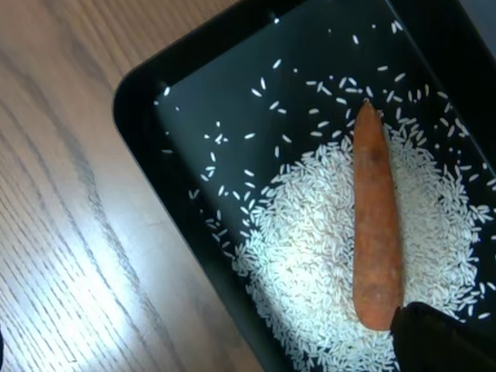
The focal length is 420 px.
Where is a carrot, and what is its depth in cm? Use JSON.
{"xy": [379, 255], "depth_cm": 23.3}
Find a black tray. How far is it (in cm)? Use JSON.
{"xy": [212, 76], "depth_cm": 26.0}
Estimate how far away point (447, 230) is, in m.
0.252
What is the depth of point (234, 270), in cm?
26.4
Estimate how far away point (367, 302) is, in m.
0.235
